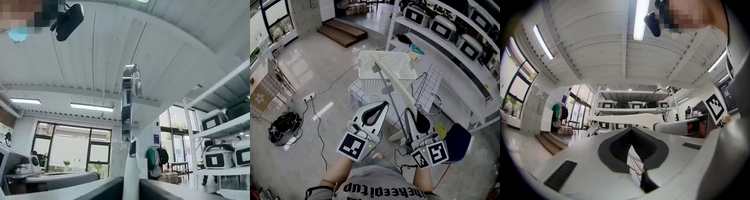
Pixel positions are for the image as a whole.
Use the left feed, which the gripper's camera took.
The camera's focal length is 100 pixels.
<question>distance camera pixel (183, 87)
Answer in a sentence.</question>
<answer>Pixel (183, 87) sits 199 cm from the camera.</answer>
<question>Estimate depth: pixel (82, 98). Answer in a sentence.</question>
<answer>The z-distance from the camera to pixel (82, 98) is 277 cm.</answer>
<question>What margin of depth does pixel (173, 119) have over pixel (188, 56)? Answer in a sentence.</question>
<answer>Relative to the camera, pixel (173, 119) is deeper than pixel (188, 56) by 302 cm.</answer>
<question>Could you figure out which of pixel (86, 120) and pixel (165, 54) is farther away? Answer in a sentence.</question>
<answer>Of pixel (86, 120) and pixel (165, 54), the one sitting further away is pixel (86, 120).</answer>
<question>Estimate depth: pixel (110, 78). Answer in a sentence.</question>
<answer>Pixel (110, 78) sits 217 cm from the camera.</answer>
